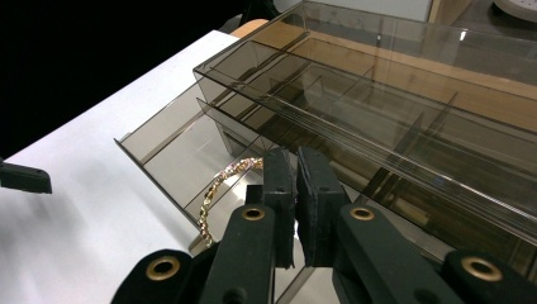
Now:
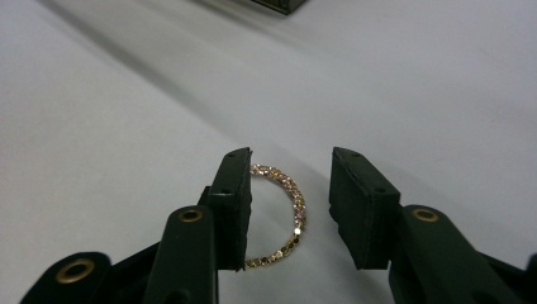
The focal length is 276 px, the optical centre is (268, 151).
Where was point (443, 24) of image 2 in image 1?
out of view
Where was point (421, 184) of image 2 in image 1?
out of view
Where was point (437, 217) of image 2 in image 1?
on the gripper
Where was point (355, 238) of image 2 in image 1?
on the gripper
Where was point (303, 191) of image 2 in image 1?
out of view
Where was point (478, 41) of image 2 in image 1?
out of view
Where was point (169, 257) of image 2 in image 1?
on the gripper
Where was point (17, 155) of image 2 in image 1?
out of view
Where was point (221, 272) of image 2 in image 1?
on the gripper
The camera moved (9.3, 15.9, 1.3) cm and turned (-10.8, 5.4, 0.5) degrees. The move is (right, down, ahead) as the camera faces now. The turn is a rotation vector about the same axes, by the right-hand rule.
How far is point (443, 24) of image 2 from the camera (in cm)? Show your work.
Match in image 1: out of view, so can't triangulate
Estimated depth ≈ 16.2 cm
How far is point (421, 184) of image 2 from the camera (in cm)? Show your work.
Match in image 1: out of view, so can't triangulate
Estimated depth ≈ 11.6 cm
